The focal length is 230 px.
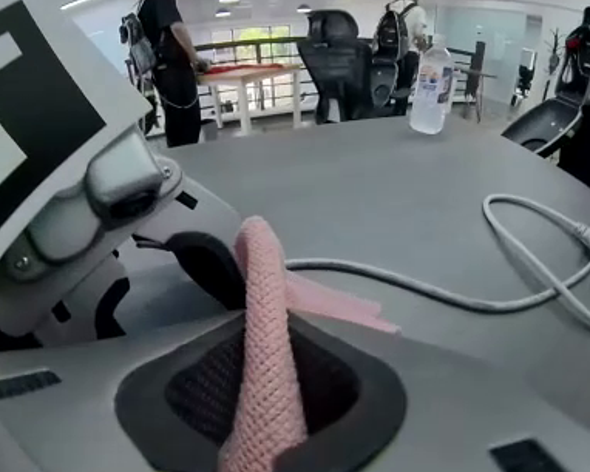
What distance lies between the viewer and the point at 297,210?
26.3 cm

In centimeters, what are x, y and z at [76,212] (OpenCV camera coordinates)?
(-7.7, -0.5, 6.2)

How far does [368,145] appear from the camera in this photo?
0.390 m

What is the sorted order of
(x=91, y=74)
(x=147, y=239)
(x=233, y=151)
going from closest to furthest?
(x=91, y=74) < (x=147, y=239) < (x=233, y=151)

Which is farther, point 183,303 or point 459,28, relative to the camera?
point 459,28

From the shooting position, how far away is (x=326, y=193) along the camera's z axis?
28.6 cm

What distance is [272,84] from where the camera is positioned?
287.3 centimetres

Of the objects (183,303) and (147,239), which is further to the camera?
(183,303)

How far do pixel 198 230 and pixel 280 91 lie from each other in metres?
3.525

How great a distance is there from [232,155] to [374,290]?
0.311 metres

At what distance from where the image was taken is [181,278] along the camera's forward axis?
0.630 ft

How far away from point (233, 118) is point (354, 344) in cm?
316.4

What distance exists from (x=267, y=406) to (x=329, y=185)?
0.264m

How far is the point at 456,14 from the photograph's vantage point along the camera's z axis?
2871mm

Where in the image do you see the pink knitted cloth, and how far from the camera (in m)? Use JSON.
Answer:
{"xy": [261, 341], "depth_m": 0.086}

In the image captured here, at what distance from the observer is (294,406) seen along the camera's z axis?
7.5cm

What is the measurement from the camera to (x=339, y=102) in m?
1.291

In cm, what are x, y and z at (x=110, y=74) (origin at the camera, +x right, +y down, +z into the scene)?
(-6.2, -5.2, 5.1)
